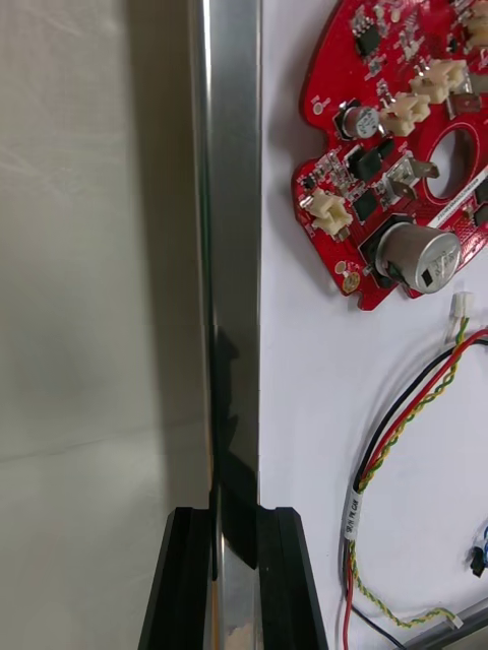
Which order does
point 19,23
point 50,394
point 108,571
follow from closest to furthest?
point 19,23 → point 50,394 → point 108,571

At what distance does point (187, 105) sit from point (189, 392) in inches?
2.90

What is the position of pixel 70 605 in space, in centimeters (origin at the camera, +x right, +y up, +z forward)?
(-5.1, -8.7, 12.2)

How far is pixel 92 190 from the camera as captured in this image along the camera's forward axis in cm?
8.9

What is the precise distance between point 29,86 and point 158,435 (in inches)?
3.52

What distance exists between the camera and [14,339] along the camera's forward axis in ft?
0.303

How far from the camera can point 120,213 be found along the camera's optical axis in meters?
0.092

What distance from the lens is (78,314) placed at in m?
0.096

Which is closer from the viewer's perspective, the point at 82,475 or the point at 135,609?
the point at 82,475

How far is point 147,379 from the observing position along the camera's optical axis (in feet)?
0.357

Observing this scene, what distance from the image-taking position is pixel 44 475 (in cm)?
10.6

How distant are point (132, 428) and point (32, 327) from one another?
1.53 inches

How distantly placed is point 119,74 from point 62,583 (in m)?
0.138

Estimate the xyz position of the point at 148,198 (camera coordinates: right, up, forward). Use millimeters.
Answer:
(-20, 30, 94)

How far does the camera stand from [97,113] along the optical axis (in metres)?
0.085

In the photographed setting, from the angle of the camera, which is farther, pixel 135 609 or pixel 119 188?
pixel 135 609

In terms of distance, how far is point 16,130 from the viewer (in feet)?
0.264

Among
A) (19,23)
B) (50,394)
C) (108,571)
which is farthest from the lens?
(108,571)

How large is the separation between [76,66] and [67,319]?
54mm

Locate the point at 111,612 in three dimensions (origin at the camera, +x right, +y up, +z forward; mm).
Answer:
(-40, -94, 129)

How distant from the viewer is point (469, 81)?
113 millimetres

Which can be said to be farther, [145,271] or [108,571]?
[108,571]

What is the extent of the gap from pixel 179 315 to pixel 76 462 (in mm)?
49
